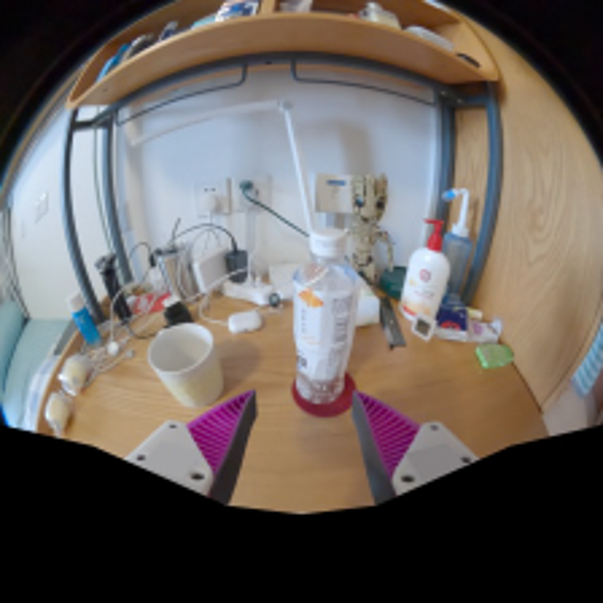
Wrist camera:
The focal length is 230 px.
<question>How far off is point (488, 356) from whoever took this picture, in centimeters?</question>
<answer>30.5 centimetres</answer>
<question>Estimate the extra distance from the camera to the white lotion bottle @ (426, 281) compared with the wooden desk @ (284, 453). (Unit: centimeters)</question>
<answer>13.2 centimetres</answer>
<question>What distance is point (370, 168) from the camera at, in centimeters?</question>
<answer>46.4 centimetres</answer>
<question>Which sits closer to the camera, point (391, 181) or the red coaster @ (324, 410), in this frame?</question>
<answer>the red coaster @ (324, 410)</answer>
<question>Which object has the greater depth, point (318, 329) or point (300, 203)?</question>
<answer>point (300, 203)</answer>
